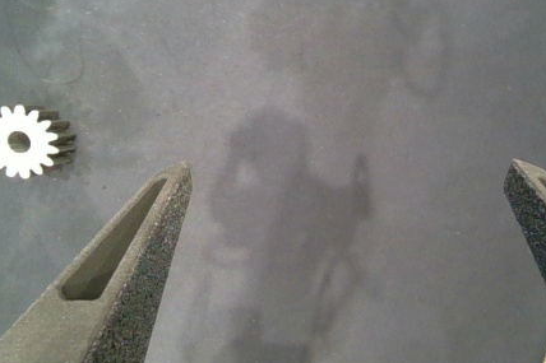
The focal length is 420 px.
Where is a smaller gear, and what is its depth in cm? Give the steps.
Location: (28, 140)
Opposite edges: (16, 106), (38, 173)
Size in pixels = √((38 - 16)² + (173 - 106)²) = 71 px
Real size ≈ 4.7 cm
Distance = focal length × real size / size in pixels = 420 × 4.7 / 71 = 27.8 cm
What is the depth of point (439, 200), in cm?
35.7
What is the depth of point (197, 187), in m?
0.332
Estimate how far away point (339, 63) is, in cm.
32.6
